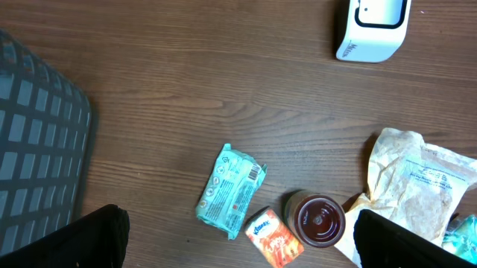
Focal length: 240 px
For a 6 inches opening, is the teal packet at <237, 176> narrow enough? Yes or no?
Yes.
how long is the teal packet at <237, 176>
(Unit: inches) Tell me briefly.
close to 4.5 inches
What's the range from the camera to the teal packet at <237, 176>? (Unit: inches) Tell me briefly.
About 14.5 inches.
